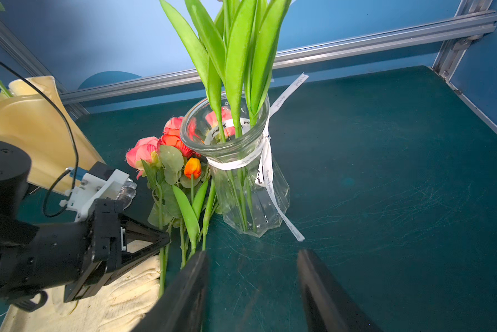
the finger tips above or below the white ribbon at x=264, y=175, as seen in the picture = Below
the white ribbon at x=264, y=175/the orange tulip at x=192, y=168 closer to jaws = The white ribbon
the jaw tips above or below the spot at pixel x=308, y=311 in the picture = Above
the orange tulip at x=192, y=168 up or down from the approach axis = Down
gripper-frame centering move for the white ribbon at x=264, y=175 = Right: 1.6 cm and down: 2.4 cm
